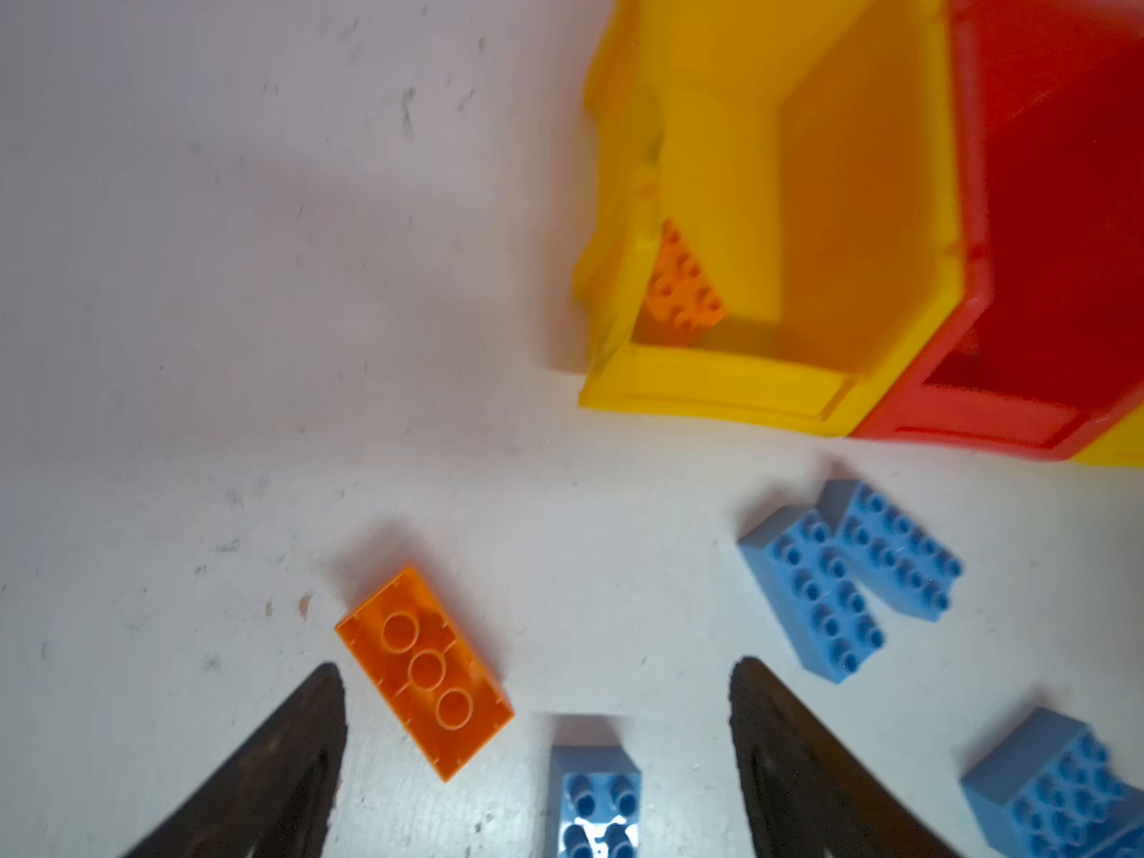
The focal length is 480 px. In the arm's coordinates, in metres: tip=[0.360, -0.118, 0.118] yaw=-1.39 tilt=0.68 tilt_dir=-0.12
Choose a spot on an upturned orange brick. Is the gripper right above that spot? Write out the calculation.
Upturned orange brick: pixel (425, 673)
Going straight down, the gripper lands at: (468, 599)
Offset right in the image ≈ -0.017 m
Offset up in the image ≈ -0.020 m
Image right, in the arm's axes = (cos(yaw), sin(yaw)) = (cos(-1.39), sin(-1.39)) = (0.180, -0.984)
Image up, in the arm's axes = (-sin(yaw), cos(yaw)) = (0.984, 0.180)
Move = offset right × image right + offset up × image up = -0.017 × (0.180, -0.984) + (-0.020) × (0.984, 0.180) = (-0.023, 0.013) m
Target = tip + move = (0.360, -0.118) + (-0.023, 0.013) = (0.337, -0.105) m
Distance to move = √((-0.023)² + 0.013²) = 0.026 m
Lined up (within 0.02 m)? 0.026 ≥ 0.02, so no
